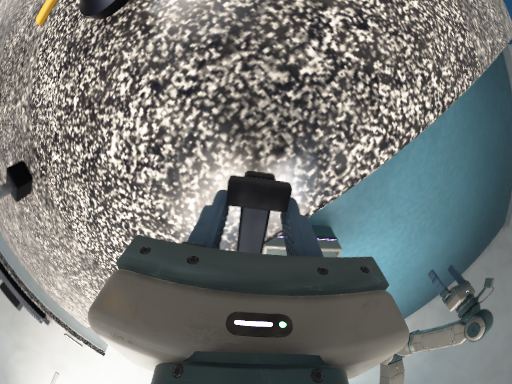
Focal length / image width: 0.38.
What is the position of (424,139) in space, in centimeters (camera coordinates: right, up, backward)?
(113.4, 35.3, -92.1)

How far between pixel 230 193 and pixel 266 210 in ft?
0.113

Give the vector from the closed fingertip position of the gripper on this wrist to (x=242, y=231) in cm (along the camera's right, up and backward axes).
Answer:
(-1.1, -2.3, 0.6)

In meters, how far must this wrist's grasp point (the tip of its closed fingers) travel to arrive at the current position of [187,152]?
0.111

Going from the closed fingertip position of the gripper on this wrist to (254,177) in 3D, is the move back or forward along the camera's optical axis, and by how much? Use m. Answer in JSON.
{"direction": "back", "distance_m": 0.025}

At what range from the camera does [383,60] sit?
6.30 inches

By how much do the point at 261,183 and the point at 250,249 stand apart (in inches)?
2.70

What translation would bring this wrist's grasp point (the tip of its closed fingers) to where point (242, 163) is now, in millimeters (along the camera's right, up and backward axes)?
(-15, 43, -57)

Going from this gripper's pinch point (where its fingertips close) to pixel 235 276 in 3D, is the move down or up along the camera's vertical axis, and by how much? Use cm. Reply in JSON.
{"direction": "down", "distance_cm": 2.0}

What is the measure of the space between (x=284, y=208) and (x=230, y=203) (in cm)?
3.8

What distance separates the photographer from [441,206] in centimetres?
114.0

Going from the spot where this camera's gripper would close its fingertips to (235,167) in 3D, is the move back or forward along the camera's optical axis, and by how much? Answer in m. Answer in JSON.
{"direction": "forward", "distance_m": 0.059}

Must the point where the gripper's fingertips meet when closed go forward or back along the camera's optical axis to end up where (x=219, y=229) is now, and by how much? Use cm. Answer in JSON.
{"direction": "back", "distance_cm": 4.9}

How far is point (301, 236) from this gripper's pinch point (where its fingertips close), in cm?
6.2

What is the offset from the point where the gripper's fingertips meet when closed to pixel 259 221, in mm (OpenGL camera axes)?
(3, -14, 10)

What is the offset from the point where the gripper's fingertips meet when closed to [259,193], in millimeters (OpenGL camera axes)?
(2, 9, 34)

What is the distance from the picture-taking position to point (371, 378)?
162.1cm

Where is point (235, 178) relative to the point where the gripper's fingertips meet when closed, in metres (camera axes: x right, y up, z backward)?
(-0.014, 0.019, 0.033)

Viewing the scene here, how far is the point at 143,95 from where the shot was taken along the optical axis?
184 mm

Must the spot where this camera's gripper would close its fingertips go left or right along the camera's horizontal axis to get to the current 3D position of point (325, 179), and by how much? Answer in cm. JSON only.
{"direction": "right", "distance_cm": 8.6}
